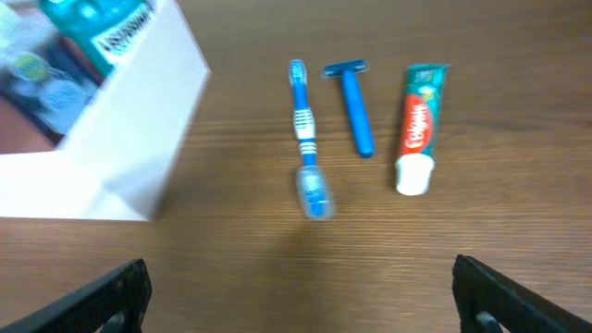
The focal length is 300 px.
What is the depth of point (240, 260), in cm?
21.1
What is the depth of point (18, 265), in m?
0.242
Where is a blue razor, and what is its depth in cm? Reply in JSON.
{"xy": [344, 69], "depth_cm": 29.6}
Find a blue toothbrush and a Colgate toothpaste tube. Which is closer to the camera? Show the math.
Blue toothbrush: pixel (315, 199), depth ≈ 20.7 cm
Colgate toothpaste tube: pixel (426, 77), depth ≈ 26.4 cm
Depths: 20.7 < 26.4
Closer to the camera: blue toothbrush
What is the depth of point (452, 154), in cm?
22.9
